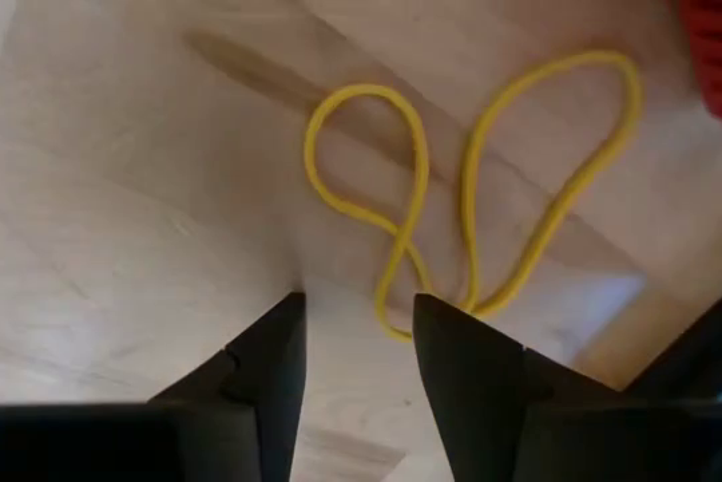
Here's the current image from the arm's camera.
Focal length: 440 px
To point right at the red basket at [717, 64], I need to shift 3 inches right and 2 inches up.
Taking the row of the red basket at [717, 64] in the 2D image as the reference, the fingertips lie below it.
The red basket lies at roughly 4 inches from the camera.
